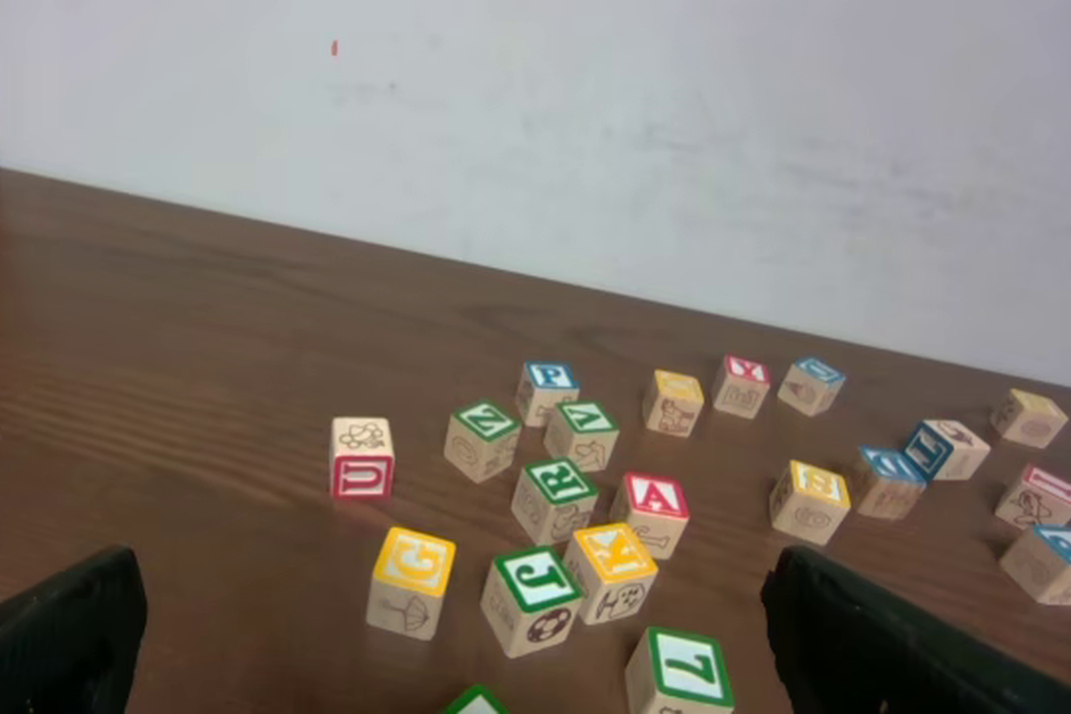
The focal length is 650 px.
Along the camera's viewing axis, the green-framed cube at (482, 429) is 35 cm out.
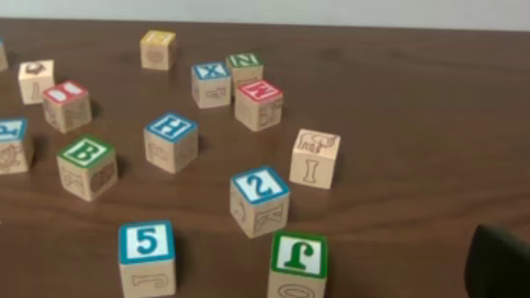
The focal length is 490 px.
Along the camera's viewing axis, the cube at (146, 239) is 28 cm out.
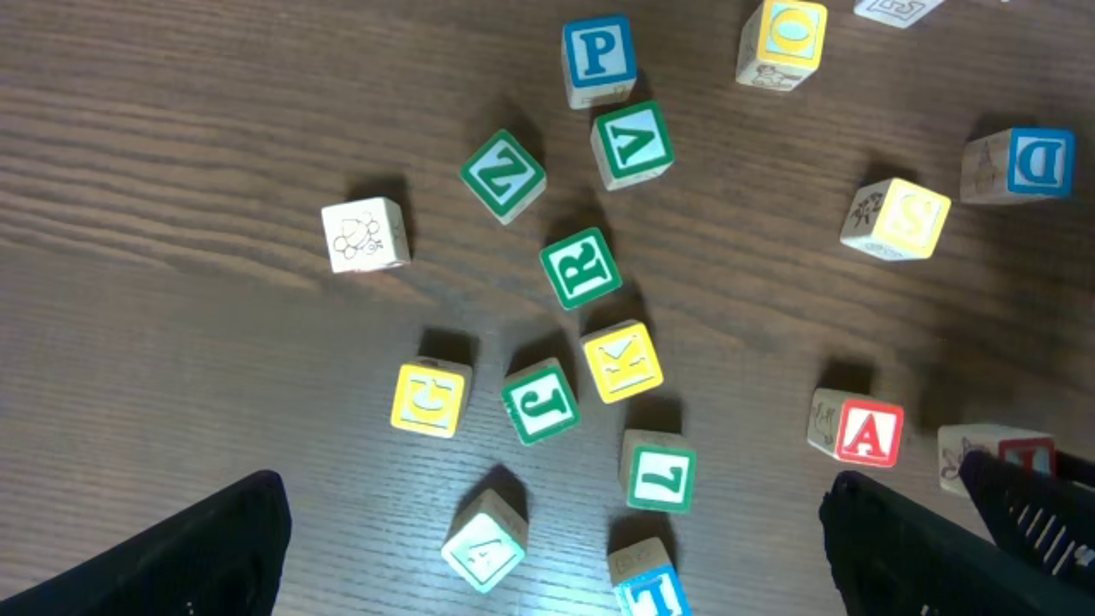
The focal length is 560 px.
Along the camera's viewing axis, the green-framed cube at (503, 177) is 25 cm out.
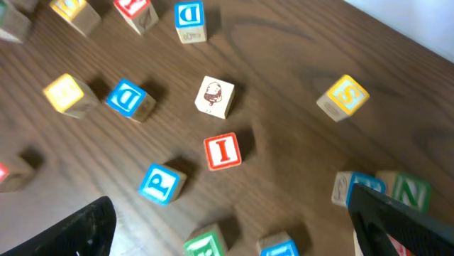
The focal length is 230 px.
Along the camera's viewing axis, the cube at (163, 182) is 21 cm out.
